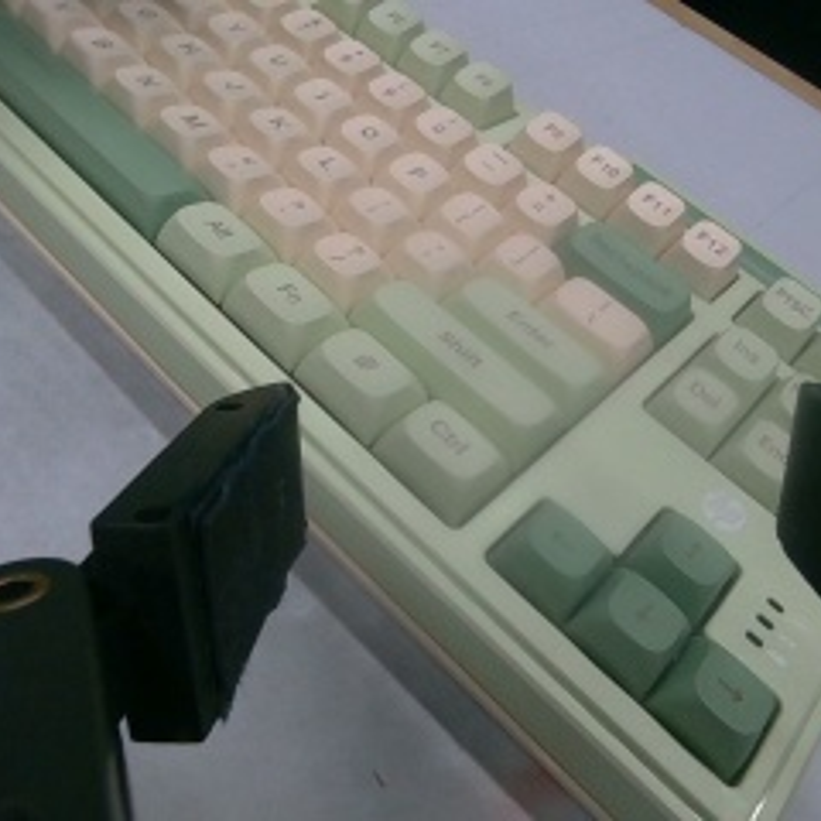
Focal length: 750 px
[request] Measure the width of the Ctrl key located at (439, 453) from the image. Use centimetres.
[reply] Roughly 2.2 cm.
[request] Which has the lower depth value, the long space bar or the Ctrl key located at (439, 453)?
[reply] The Ctrl key.
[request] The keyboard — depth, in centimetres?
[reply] Roughly 18.1 cm.
